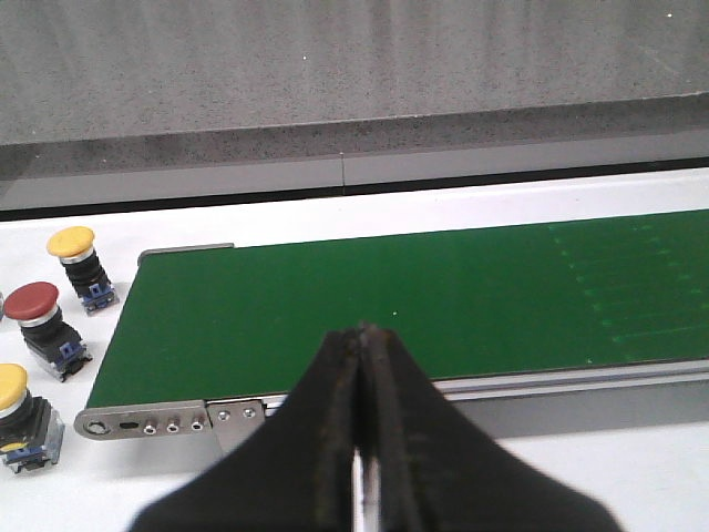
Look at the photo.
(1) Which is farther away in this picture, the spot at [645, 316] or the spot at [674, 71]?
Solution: spot at [674, 71]
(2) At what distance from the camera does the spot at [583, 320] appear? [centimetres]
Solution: 36.8
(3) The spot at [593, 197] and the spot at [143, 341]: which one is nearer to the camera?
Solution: spot at [143, 341]
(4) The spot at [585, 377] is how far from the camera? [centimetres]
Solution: 34.2
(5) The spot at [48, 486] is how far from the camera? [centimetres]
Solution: 36.9
